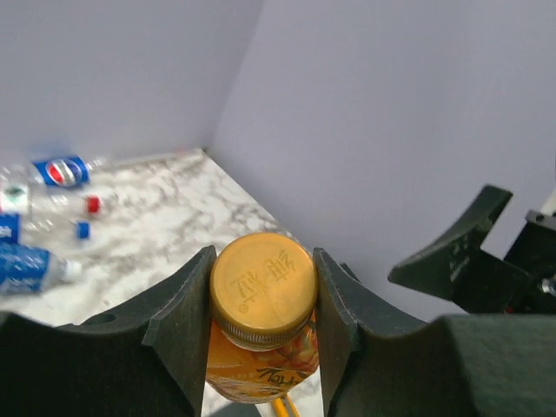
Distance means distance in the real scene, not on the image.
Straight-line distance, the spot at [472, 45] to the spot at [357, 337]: 27 inches.
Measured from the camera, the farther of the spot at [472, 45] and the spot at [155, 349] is the spot at [472, 45].
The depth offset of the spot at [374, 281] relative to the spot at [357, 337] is 30 inches.
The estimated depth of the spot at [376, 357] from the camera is 2 inches.
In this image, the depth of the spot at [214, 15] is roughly 27 inches.
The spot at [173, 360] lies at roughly 3 inches from the camera.
